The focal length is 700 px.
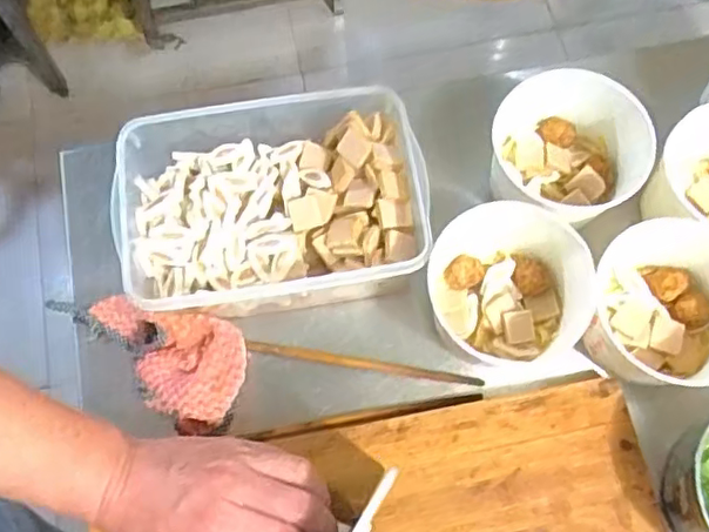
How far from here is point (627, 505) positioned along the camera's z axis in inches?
19.68

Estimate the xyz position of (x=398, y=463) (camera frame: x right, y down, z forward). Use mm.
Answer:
(32, 145, 516)

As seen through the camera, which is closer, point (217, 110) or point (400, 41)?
point (217, 110)

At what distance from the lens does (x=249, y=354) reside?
55.6 centimetres

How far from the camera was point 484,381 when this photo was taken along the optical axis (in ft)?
1.800

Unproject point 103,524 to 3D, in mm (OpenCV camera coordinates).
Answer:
(-160, 165, 447)

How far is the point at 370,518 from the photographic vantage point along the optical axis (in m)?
0.506

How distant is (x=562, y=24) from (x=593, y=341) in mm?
1315

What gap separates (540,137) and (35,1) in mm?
1416

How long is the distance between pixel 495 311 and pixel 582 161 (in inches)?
6.17

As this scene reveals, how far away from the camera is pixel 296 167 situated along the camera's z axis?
1.892 feet

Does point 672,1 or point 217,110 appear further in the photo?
point 672,1

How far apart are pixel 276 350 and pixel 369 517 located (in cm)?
14.5

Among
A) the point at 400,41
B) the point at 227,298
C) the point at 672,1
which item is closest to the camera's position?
the point at 227,298

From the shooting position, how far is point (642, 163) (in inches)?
20.58

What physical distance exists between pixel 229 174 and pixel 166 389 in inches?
6.81

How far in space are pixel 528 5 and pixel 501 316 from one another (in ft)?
4.252

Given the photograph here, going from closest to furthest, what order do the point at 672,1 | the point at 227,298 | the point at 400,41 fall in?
the point at 227,298, the point at 672,1, the point at 400,41

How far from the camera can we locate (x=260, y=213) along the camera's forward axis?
571 mm

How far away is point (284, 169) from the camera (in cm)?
57.6

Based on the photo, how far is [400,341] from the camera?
56.2 cm

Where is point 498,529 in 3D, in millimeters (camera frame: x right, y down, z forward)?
(102, 187, 498)

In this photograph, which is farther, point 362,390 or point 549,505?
point 362,390
